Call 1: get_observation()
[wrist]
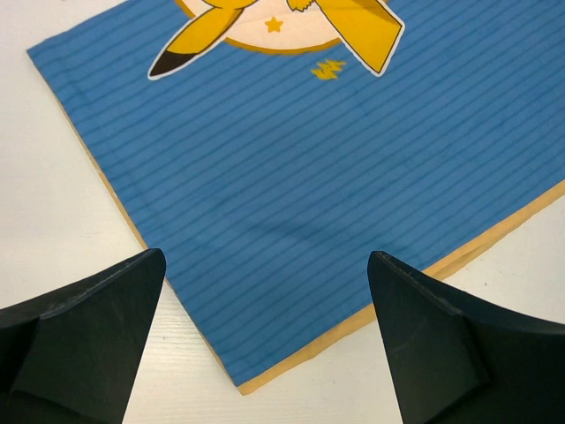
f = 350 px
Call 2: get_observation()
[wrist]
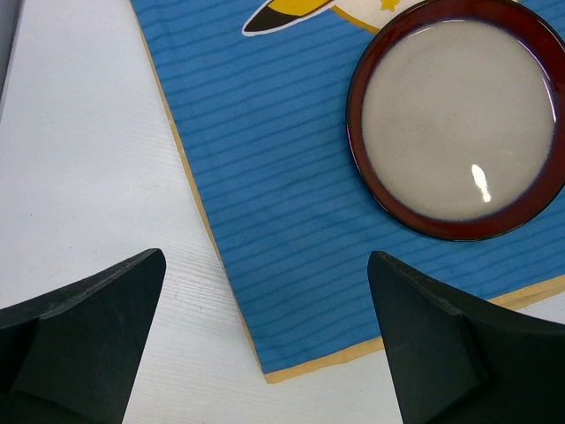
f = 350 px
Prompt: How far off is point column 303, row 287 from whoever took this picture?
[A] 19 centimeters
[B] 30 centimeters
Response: [B] 30 centimeters

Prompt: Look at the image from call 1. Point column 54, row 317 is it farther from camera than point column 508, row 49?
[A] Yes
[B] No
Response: [B] No

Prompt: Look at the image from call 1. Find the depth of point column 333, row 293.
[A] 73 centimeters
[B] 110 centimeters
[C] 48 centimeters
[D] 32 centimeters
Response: [D] 32 centimeters

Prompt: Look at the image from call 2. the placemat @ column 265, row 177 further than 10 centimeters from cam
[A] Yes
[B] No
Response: [A] Yes

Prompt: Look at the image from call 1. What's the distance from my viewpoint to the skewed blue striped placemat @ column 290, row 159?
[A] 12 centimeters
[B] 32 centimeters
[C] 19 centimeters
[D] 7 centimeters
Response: [B] 32 centimeters

